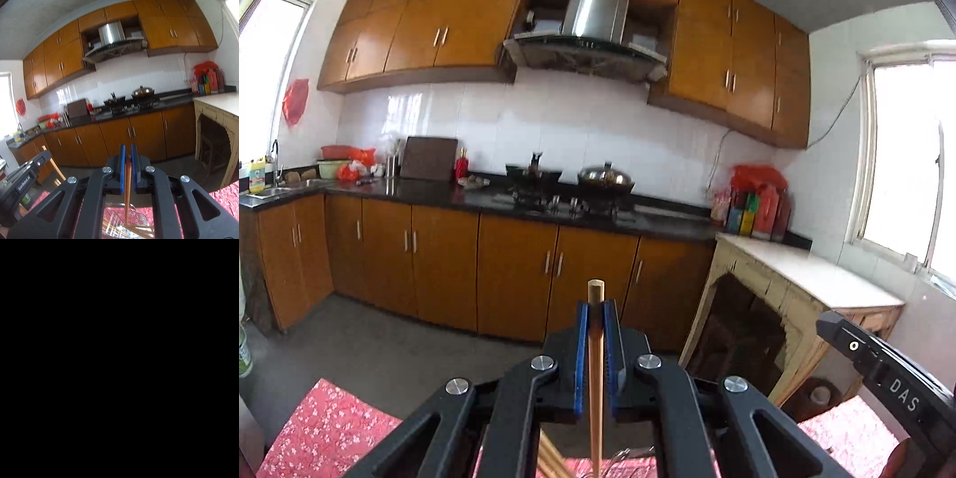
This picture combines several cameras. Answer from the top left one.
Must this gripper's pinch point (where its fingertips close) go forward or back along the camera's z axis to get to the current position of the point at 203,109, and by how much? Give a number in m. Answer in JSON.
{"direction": "forward", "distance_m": 0.696}

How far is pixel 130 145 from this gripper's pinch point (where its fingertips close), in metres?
1.26

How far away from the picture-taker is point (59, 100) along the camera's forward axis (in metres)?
2.03

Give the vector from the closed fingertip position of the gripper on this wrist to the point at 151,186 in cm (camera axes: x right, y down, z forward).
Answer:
(1.0, 0.8, -6.5)

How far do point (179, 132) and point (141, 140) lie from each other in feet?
1.52

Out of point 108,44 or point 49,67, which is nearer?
point 108,44

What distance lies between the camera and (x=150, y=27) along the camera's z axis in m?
1.06

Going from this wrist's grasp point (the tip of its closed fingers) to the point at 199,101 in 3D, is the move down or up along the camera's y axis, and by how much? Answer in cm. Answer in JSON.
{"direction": "up", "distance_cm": 20.8}

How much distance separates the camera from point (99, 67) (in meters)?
1.71

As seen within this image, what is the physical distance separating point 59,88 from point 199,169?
2617 millimetres

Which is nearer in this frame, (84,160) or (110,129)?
(110,129)

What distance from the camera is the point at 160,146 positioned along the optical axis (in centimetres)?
128.4

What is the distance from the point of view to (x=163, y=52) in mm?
1321

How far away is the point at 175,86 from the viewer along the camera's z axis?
1552 millimetres

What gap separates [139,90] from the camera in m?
1.35

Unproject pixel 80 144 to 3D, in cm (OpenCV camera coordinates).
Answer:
(-55.8, 35.7, 149.7)

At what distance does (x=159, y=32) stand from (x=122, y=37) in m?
0.50

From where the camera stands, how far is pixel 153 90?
1360mm

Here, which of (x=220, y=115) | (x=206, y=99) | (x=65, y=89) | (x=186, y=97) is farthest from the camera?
(x=65, y=89)

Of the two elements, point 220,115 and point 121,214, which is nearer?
point 121,214

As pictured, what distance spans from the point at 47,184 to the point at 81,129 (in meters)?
1.09

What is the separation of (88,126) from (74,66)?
0.88 metres

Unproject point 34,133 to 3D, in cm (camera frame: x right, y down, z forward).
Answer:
(-156.7, 25.6, 164.6)

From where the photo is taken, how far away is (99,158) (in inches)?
59.33

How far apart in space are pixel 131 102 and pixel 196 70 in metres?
1.16

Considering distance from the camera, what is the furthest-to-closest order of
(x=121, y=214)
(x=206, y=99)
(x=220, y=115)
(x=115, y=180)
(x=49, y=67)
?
(x=49, y=67), (x=206, y=99), (x=220, y=115), (x=121, y=214), (x=115, y=180)

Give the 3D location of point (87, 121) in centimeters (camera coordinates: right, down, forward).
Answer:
(-41.8, 2.2, 145.1)
